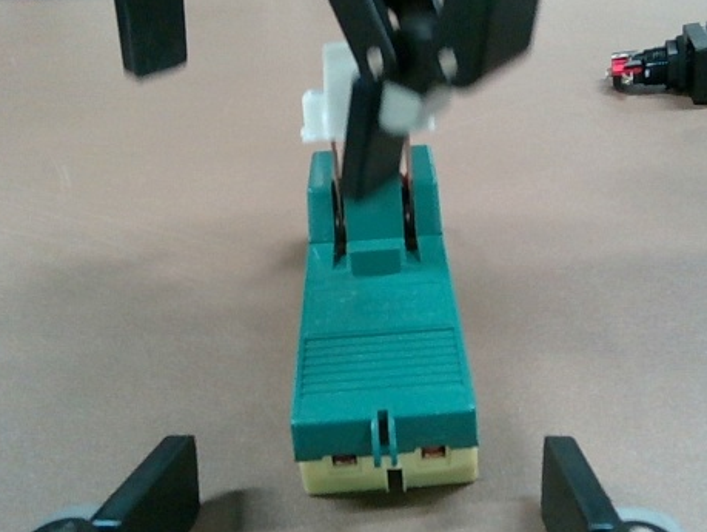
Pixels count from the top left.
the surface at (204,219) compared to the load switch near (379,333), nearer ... The load switch near (379,333)
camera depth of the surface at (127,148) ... 33.5 cm
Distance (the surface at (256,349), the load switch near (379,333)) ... 6.0 cm
